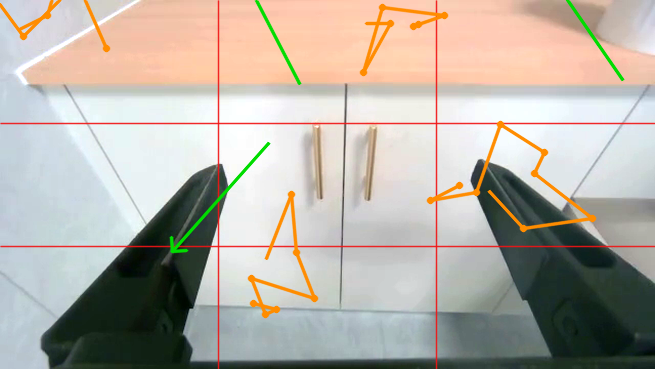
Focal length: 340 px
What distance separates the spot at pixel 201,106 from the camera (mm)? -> 459 mm
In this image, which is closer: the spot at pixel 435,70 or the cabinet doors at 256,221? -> the spot at pixel 435,70
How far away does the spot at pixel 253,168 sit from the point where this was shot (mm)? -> 547 mm
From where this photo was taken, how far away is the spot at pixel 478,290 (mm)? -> 779 mm
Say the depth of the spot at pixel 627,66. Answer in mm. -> 412 mm
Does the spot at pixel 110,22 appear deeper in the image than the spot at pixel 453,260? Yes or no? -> no
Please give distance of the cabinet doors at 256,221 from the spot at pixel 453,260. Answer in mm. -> 410 mm
